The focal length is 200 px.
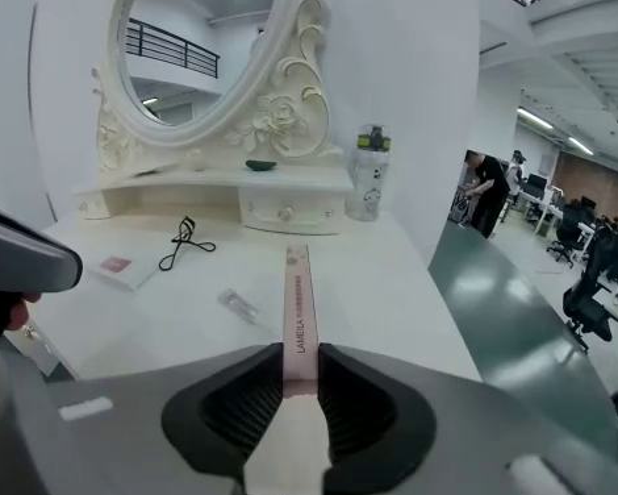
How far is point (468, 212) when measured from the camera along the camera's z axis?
2601mm

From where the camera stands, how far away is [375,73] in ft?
0.949

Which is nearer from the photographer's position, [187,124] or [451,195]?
[187,124]

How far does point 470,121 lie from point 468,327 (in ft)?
4.412

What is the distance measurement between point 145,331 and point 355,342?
0.198 meters

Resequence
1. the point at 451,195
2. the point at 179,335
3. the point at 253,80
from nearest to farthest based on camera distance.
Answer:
1. the point at 179,335
2. the point at 253,80
3. the point at 451,195

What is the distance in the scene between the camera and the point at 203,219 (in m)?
0.363

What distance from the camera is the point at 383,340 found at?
6.43 inches

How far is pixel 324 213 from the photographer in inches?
11.81

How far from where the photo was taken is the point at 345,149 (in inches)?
14.16

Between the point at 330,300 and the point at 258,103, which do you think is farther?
the point at 258,103

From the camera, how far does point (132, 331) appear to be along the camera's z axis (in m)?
0.146

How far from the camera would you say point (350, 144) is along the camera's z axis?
0.357m

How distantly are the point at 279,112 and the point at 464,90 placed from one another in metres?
0.388

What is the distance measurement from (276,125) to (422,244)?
17.34 inches

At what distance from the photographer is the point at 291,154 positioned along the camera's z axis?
0.362m

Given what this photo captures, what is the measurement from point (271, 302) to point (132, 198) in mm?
529

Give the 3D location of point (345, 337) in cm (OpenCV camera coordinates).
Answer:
(3.2, 8.0, 16.5)

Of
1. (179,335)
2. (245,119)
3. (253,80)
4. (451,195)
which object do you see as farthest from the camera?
(451,195)

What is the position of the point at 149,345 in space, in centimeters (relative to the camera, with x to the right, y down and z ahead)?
(-14.3, 8.9, 13.8)

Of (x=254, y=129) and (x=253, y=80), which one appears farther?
(x=254, y=129)

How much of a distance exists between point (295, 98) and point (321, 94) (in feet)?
0.160

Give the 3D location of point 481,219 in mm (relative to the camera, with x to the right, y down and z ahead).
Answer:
(2554, -414, 2382)
